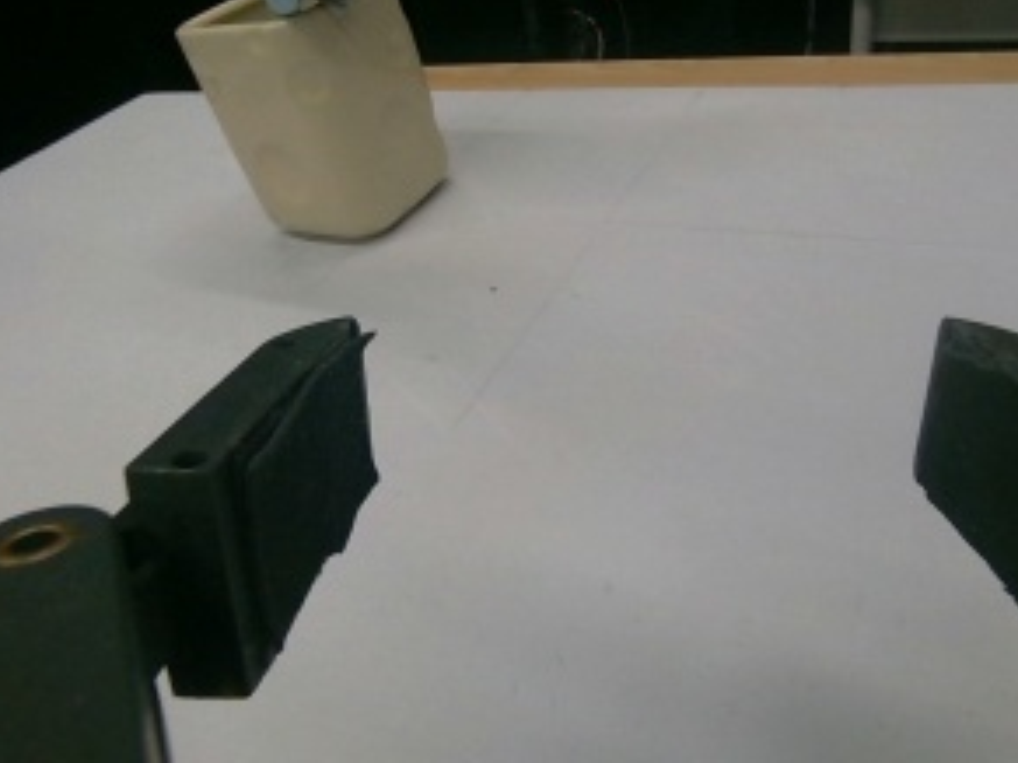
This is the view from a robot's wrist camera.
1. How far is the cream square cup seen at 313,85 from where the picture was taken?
0.322 m
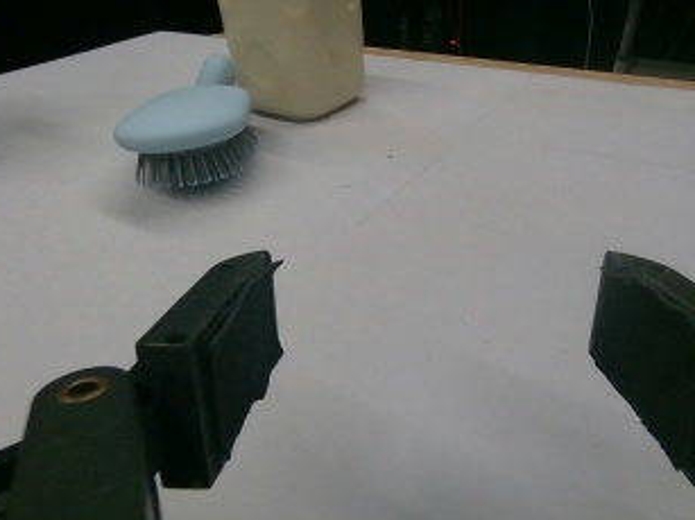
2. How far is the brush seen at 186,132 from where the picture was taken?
0.248 m
